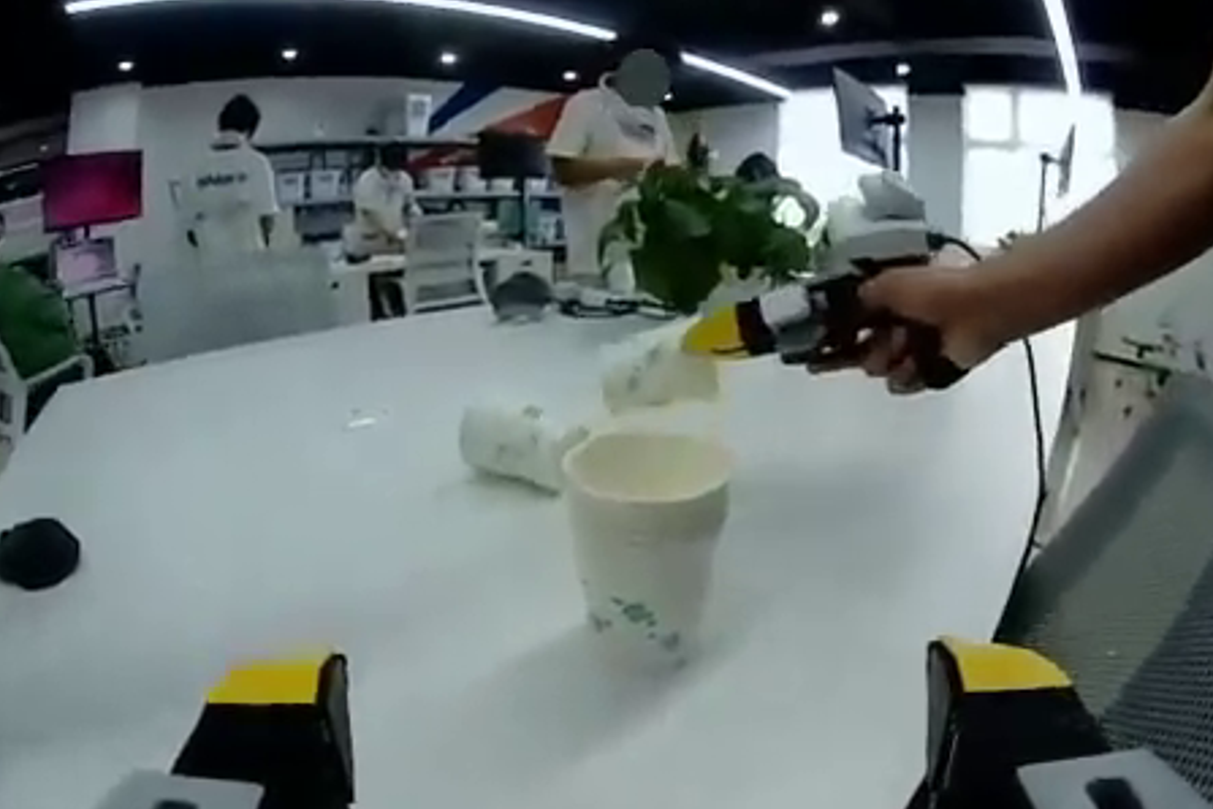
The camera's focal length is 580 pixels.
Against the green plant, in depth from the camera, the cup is closer.
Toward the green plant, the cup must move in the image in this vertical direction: up.
